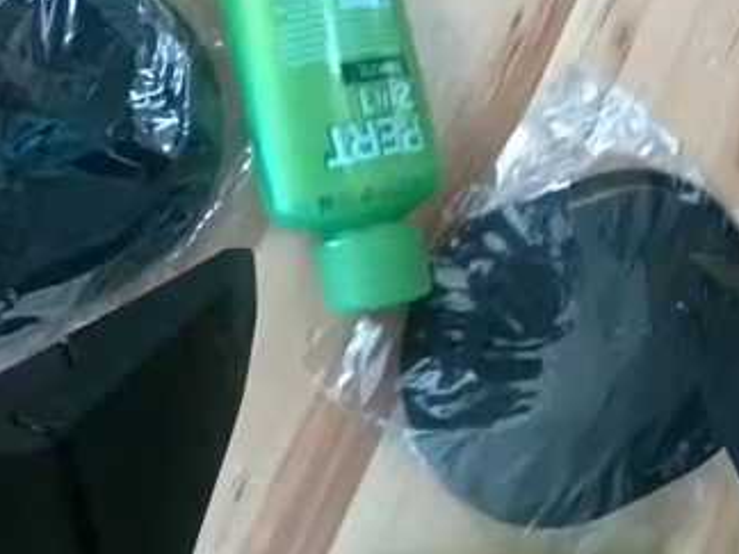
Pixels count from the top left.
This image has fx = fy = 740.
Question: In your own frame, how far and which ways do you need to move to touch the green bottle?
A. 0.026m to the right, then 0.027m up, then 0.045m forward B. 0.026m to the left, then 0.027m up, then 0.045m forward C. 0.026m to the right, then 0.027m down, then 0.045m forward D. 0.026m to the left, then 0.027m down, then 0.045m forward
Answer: B. 0.026m to the left, then 0.027m up, then 0.045m forward

